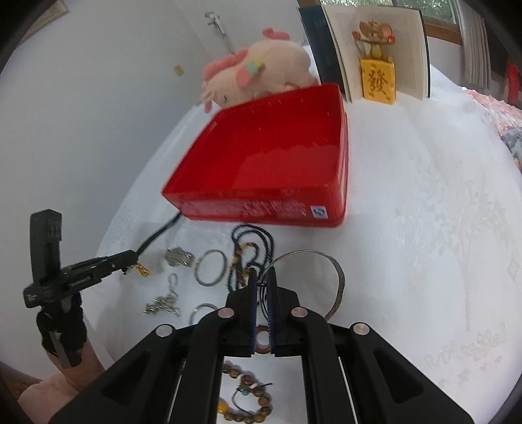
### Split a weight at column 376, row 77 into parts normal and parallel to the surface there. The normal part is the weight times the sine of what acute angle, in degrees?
6

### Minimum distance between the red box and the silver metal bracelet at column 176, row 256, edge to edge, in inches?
2

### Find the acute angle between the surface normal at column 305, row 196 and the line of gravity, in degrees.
87

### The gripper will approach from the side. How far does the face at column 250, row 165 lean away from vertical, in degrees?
90

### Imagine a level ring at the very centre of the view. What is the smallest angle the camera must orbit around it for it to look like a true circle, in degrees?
43

